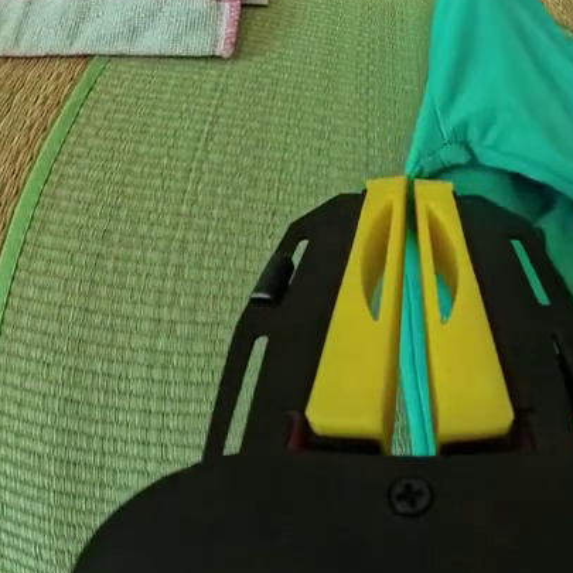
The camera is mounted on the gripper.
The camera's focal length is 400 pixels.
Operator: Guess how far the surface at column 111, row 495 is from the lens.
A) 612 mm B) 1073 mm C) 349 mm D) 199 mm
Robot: D)
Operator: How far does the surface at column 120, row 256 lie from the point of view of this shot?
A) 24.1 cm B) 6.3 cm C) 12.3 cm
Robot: A)
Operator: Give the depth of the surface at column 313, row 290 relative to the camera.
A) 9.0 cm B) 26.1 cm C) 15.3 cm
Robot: A)
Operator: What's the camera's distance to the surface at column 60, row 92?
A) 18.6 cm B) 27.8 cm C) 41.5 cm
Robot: B)
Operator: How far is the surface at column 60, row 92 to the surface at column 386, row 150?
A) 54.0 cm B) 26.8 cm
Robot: B)
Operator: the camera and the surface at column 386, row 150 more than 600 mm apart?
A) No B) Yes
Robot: A)
